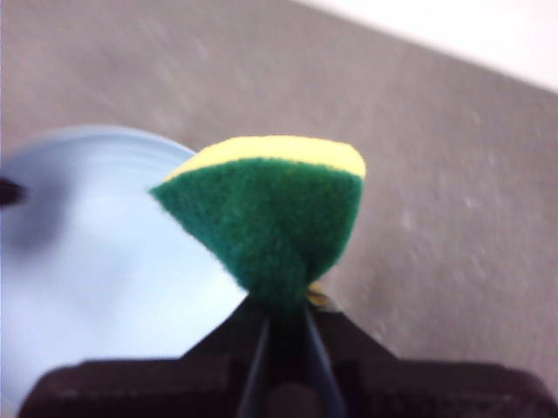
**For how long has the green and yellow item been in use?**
The photo does not show how long the item has been in use.

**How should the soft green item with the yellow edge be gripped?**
It should be held with light, steady pressure so that it is neither crushed nor dropped.

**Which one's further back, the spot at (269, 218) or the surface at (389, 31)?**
the surface at (389, 31)

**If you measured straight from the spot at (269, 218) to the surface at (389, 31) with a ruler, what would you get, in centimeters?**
65.6 cm

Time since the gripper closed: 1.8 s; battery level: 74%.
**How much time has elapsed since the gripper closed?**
A total of 1.8 s has elapsed since the gripper closed.

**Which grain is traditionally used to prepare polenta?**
Maize, ground into cornmeal

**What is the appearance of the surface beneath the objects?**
A plain greyish-brown surface

